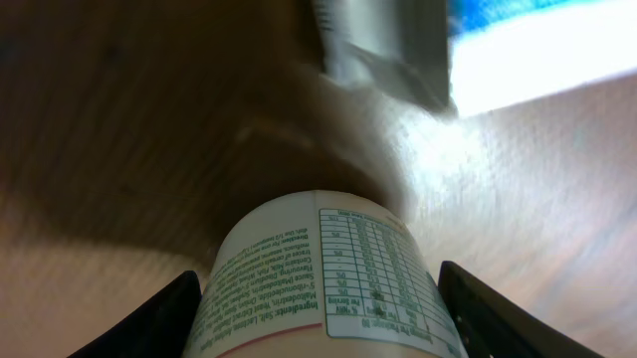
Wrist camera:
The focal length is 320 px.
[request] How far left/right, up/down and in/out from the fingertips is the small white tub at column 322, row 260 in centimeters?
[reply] right: 0.2 cm, up: 2.5 cm and back: 1.4 cm
